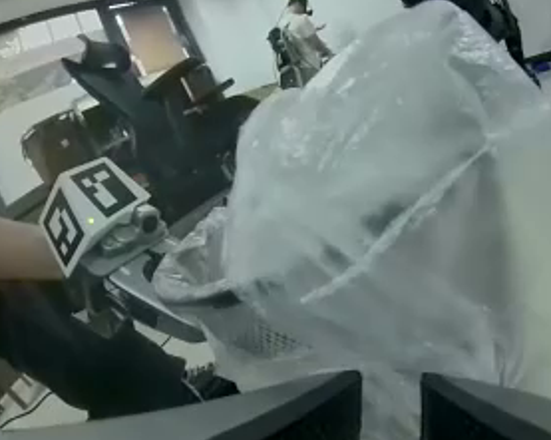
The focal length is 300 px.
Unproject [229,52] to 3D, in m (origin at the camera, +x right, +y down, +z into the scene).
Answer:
(-0.637, -1.955, 3.528)

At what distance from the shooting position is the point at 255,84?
12.047ft

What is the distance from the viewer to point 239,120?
1.191m

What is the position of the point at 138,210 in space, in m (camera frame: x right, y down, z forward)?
(-0.132, -0.010, 0.301)

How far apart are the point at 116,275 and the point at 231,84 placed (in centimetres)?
150.2

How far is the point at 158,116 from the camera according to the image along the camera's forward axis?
120.0 cm

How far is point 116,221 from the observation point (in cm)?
28.0

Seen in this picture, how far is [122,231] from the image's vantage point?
0.288 metres

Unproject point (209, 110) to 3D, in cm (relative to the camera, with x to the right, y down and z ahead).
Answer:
(-25.3, -39.6, 114.1)

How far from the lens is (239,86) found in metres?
3.602

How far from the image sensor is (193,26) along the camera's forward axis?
349.5 centimetres

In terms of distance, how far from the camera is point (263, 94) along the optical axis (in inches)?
143.81

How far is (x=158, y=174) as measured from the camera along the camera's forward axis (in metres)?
1.266
